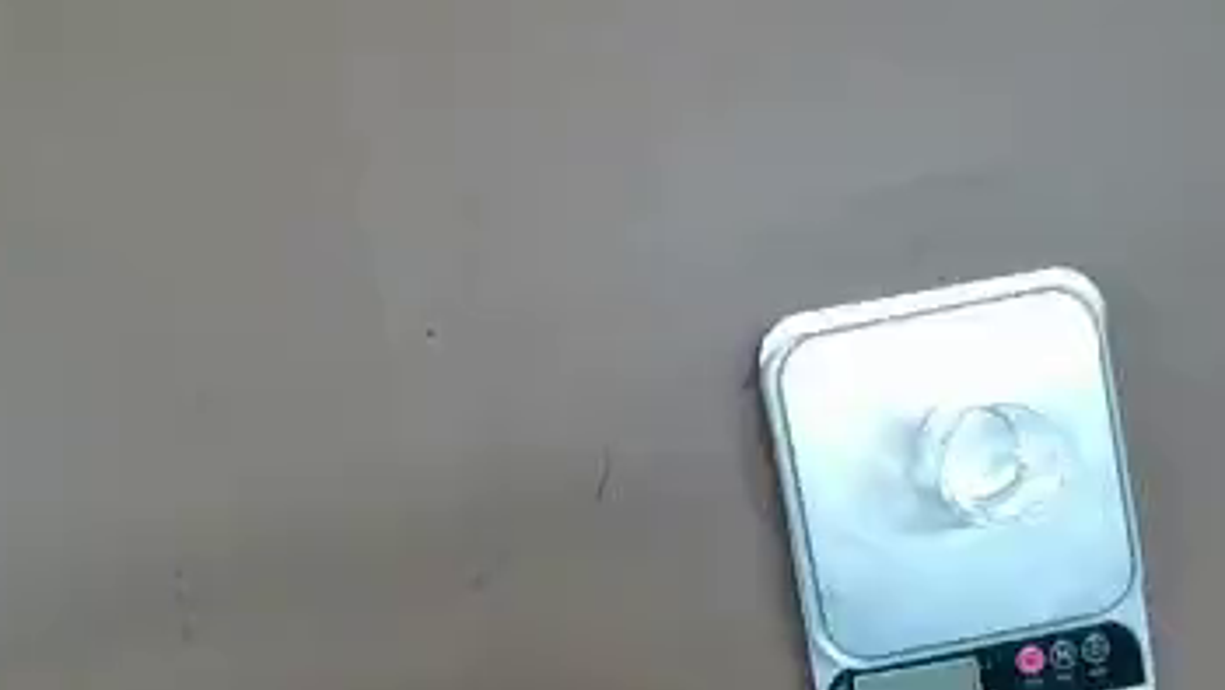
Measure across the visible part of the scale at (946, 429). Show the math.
True span ≈ 14.3 cm
Edges: (791, 552), (1128, 492)
Apparent span = sqrt((1128 - 791)^2 + (552 - 492)^2) = 342 px
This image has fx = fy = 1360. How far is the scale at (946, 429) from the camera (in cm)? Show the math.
Distance = focal length * true span / apparent span = 1360 * 14.3 / 342 = 56.9 cm
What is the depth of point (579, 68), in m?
0.578
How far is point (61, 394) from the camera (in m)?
0.592
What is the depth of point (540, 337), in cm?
59.1
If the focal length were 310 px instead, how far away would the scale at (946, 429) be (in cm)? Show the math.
Distance = focal length * true span / apparent span = 310 * 14.3 / 342 = 13.0 cm
